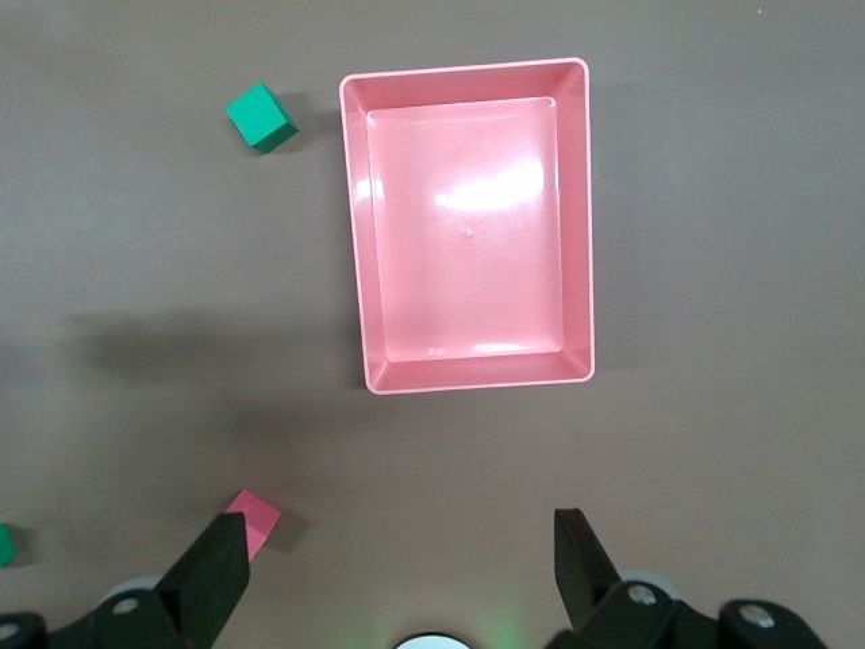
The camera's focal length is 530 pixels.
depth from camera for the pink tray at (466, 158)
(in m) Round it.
Roughly 0.60 meters from the viewpoint.
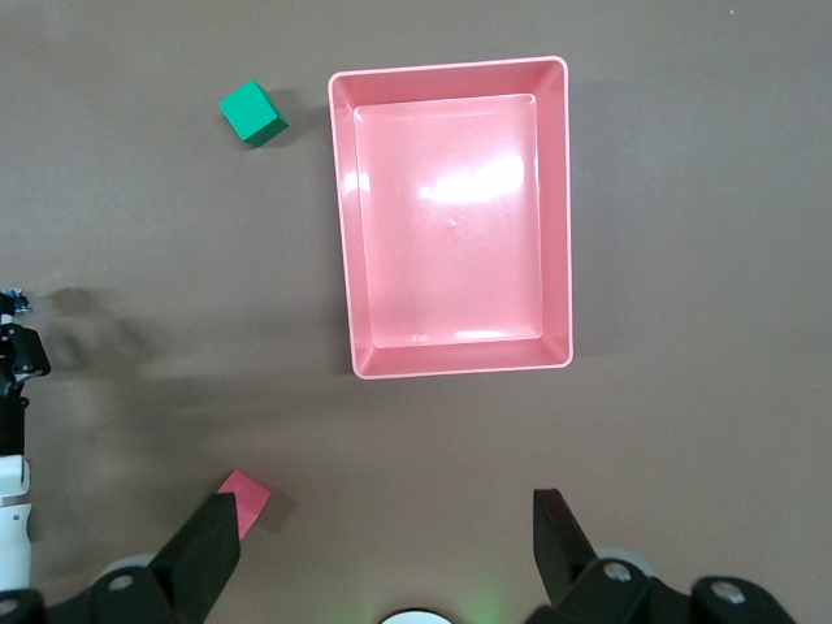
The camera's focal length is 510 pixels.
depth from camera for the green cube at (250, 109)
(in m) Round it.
Roughly 0.56 meters from the viewpoint.
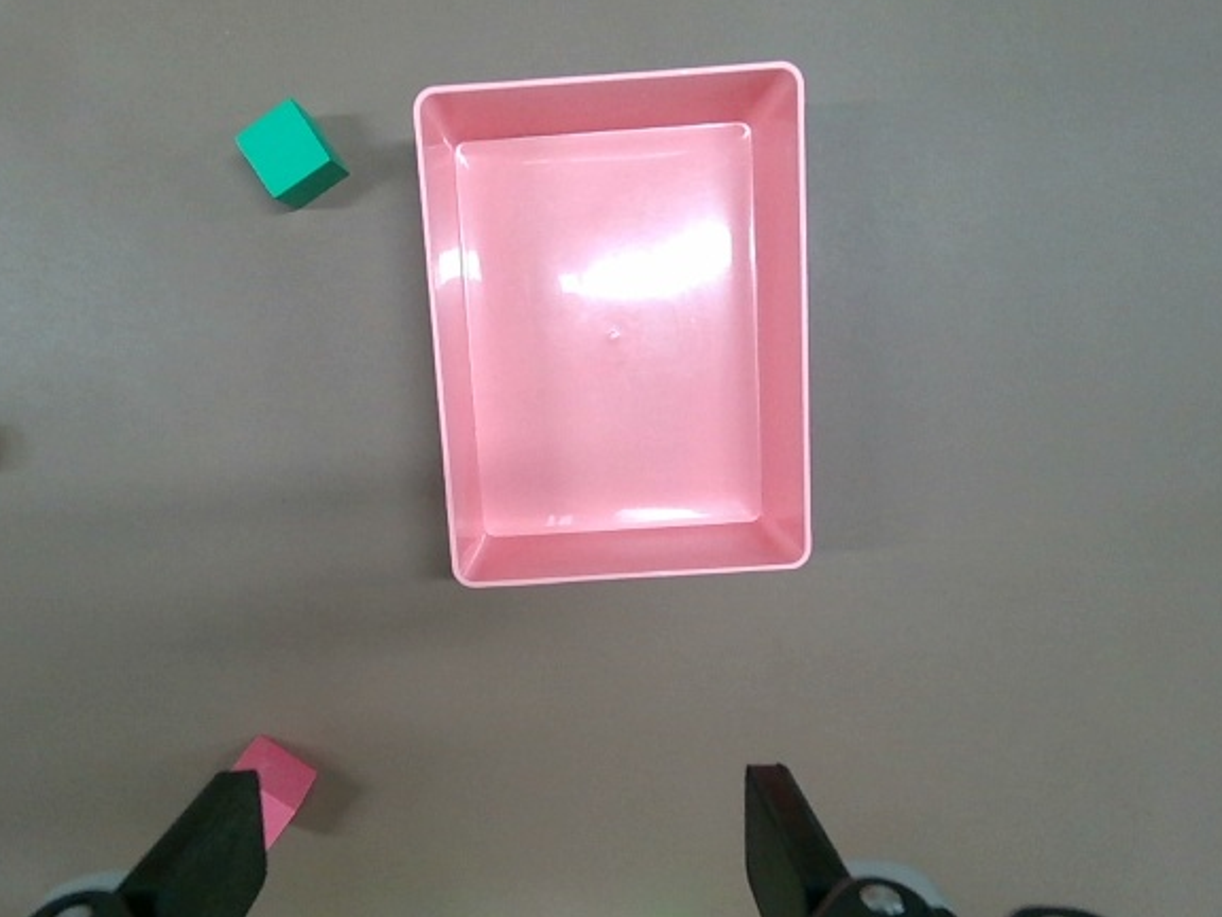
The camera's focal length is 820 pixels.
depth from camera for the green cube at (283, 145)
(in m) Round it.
Roughly 0.56 meters from the viewpoint.
